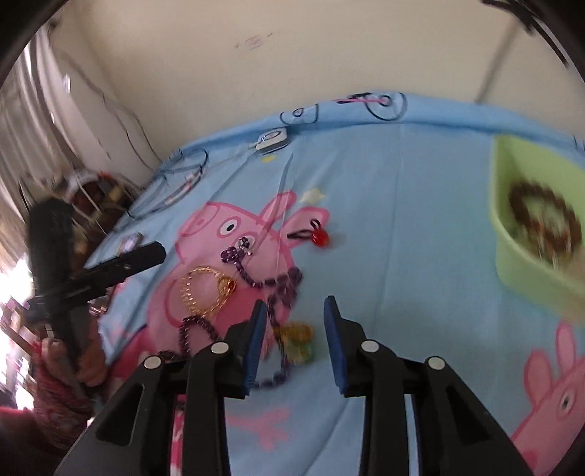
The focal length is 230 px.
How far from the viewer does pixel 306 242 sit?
196 mm

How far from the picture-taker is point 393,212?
0.184m

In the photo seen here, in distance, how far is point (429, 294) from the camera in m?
0.128

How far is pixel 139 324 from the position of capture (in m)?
0.206

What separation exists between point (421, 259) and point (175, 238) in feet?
0.978

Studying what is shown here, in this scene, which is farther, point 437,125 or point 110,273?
point 437,125

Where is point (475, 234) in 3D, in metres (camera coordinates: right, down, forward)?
(0.148, -0.012, 0.138)

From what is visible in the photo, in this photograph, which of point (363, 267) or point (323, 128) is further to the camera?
point (323, 128)

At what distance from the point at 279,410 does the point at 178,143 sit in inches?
27.95

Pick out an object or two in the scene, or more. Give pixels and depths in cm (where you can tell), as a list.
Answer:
- dark beaded bracelet [545, 220]
- light green tray [519, 271]
- gold bracelet [205, 289]
- small yellow-green trinket [296, 341]: 13.5 cm
- necklace [246, 280]

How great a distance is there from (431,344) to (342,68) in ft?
1.311

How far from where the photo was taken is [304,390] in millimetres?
119

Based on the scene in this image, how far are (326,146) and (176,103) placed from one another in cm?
45.5

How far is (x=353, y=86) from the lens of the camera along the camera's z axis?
0.302 m

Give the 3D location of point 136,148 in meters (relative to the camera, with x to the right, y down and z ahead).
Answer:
(-0.550, -0.351, 0.584)

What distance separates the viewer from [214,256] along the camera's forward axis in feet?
0.755

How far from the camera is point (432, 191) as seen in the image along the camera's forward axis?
0.600 feet

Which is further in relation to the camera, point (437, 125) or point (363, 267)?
point (437, 125)
